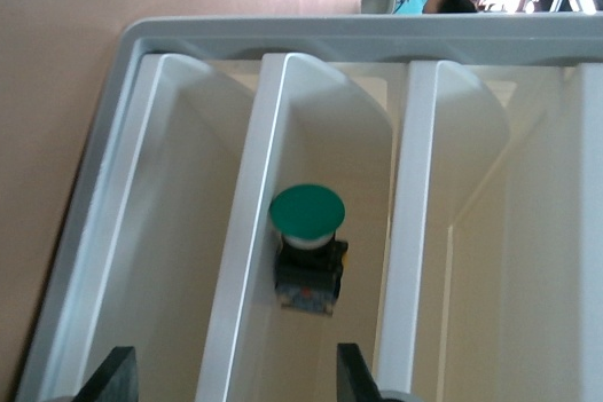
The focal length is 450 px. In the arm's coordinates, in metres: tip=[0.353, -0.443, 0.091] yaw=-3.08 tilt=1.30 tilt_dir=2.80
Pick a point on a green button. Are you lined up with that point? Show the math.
Green button: at (306, 212)
Going straight down, the gripper lands at: (25, 312)
Offset right in the image ≈ 0.079 m
Offset up in the image ≈ 0.022 m
Image right, in the arm's axes = (cos(yaw), sin(yaw)) = (cos(-3.08), sin(-3.08)) = (-0.998, -0.062)
Image up, in the arm's axes = (-sin(yaw), cos(yaw)) = (0.062, -0.998)
Move = offset right × image right + offset up × image up = 0.079 × (-0.998, -0.062) + 0.022 × (0.062, -0.998) = (-0.077, -0.027) m
New position = tip + move = (0.353, -0.443) + (-0.077, -0.027) = (0.276, -0.470) m
Length of the move = √((-0.077)² + (-0.027)²) = 0.082 m
Lined up (within 0.02 m)? 0.082 ≥ 0.02, so no
